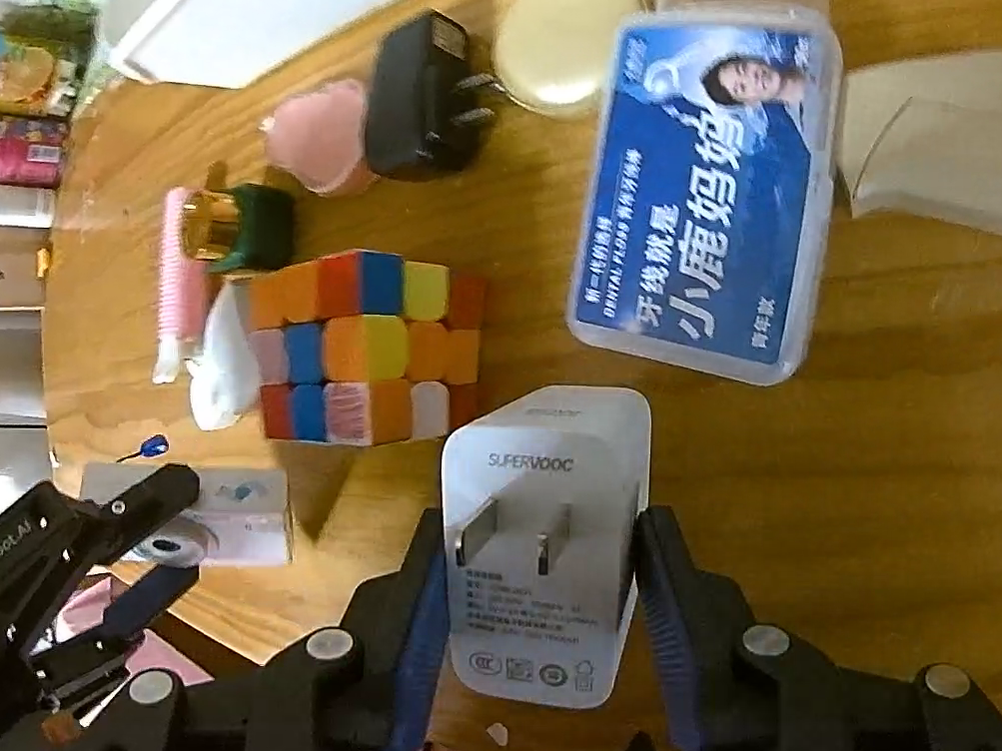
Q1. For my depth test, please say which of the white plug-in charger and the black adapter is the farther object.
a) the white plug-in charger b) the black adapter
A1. b

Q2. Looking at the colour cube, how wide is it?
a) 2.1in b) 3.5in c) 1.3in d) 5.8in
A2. a

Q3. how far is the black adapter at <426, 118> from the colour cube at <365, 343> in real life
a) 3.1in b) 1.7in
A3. a

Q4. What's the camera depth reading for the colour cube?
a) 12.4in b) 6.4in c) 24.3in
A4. b

